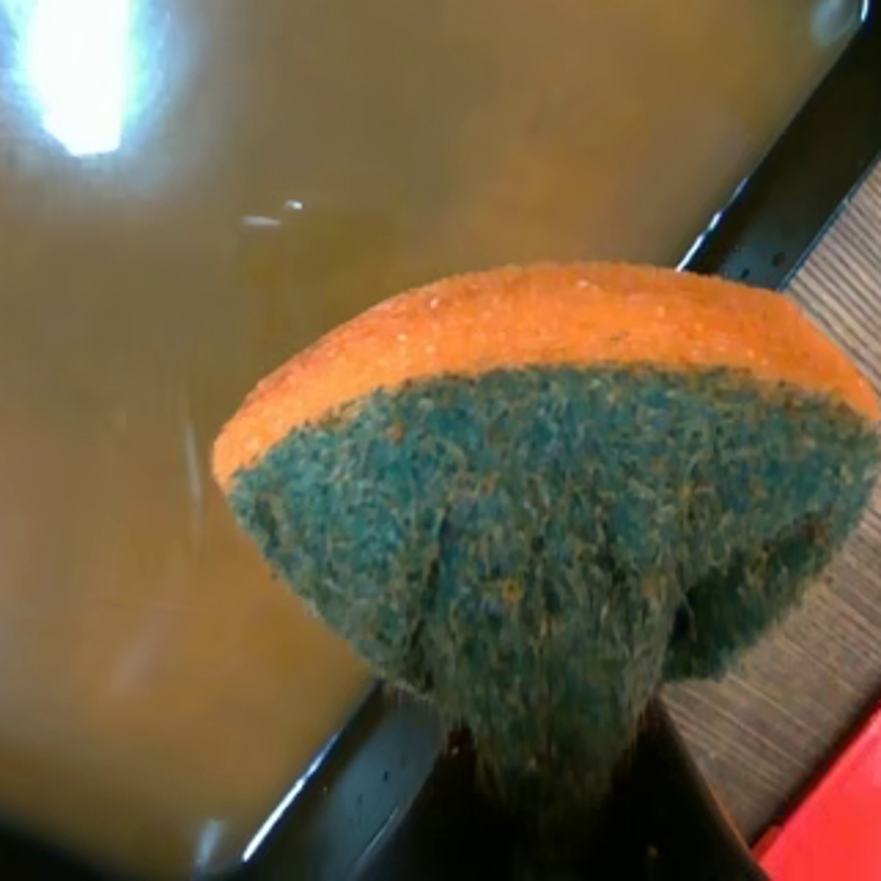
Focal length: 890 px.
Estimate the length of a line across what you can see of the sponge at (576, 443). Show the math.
Physical size ≈ 4.5 cm
Endpoints: (362, 658), (735, 285)
Size in pixels = √((735 - 362)² + (658 - 285)²) = 528 px
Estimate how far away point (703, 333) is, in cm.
6.8
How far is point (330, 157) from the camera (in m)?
0.18
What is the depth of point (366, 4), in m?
0.17
